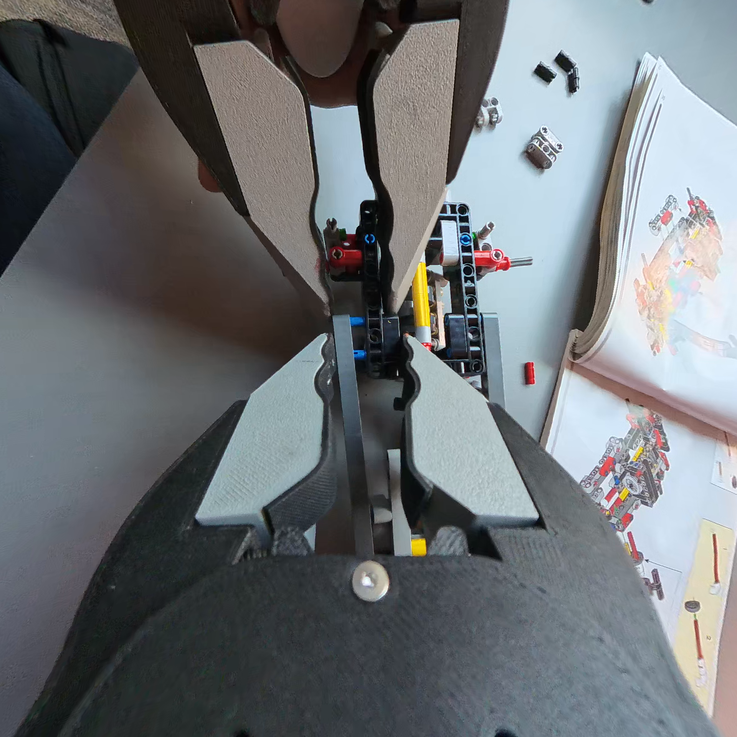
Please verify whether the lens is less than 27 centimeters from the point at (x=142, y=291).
Yes.

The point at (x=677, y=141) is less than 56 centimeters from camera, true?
Yes.

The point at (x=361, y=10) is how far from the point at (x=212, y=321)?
14.1 centimeters.

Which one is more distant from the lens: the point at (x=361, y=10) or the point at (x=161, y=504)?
The point at (x=361, y=10).

